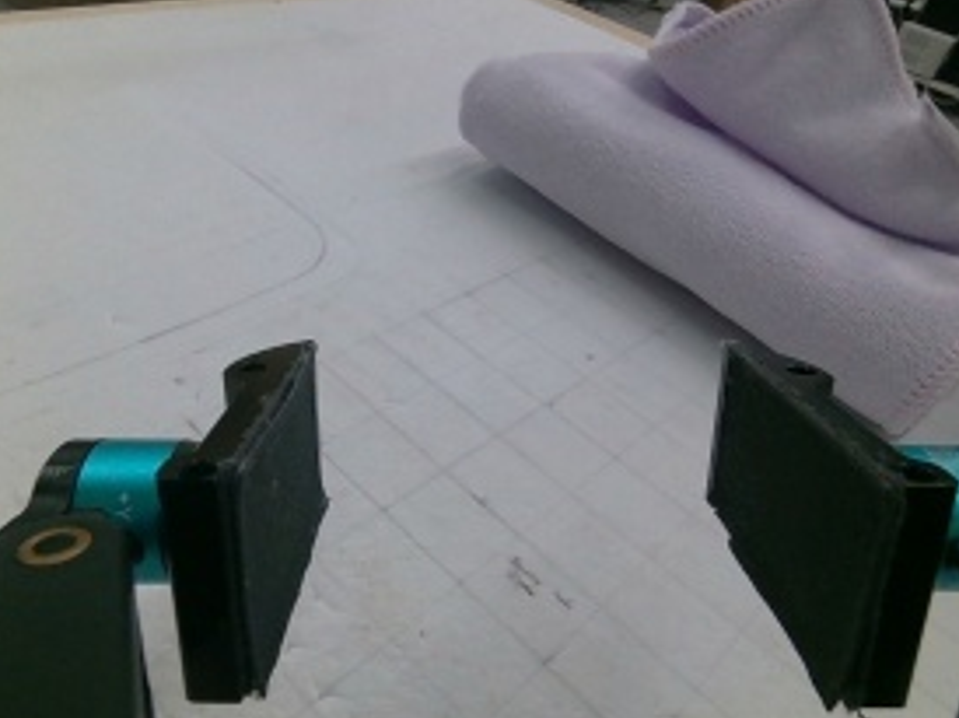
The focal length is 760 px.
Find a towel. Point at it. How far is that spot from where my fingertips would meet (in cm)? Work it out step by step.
Where the fingertips would meet: pixel (509, 414), depth ≈ 11.4 cm
Towel: pixel (750, 155), depth ≈ 25.2 cm
Ahead = object depth - fingertip depth = 25.2 - 11.4 = 13.8 cm
Right of the fingertips ≈ 9.2 cm
Down from the fingertips ≈ -7.7 cm
Total distance = √(ahead² + right² + down²) = √(13.8² + 9.2² + (-7.7)²) = 18.3 cm
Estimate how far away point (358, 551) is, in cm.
16.1
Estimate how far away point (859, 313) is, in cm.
21.3
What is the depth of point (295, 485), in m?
0.09
